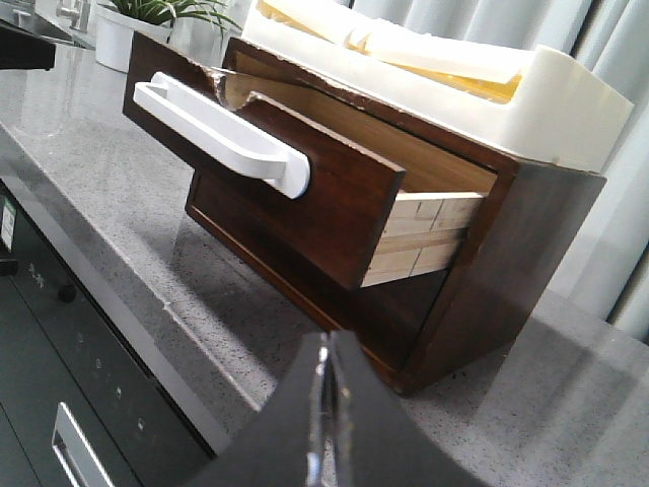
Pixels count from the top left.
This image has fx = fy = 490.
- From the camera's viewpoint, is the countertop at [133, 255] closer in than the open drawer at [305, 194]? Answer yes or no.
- no
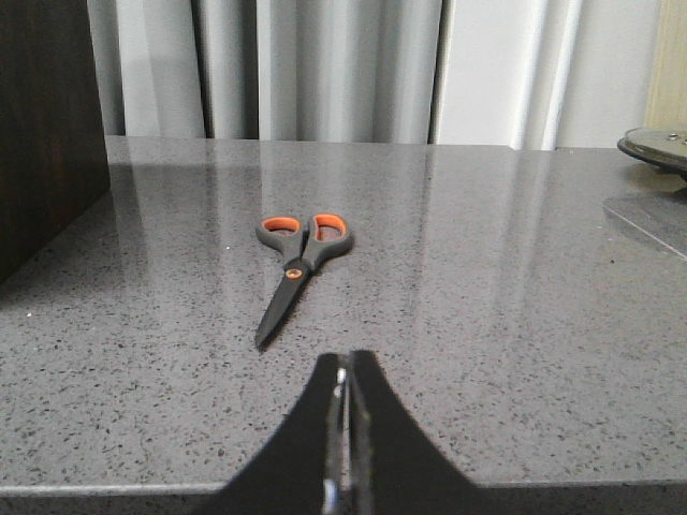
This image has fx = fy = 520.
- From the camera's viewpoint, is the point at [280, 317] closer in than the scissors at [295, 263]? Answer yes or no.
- yes
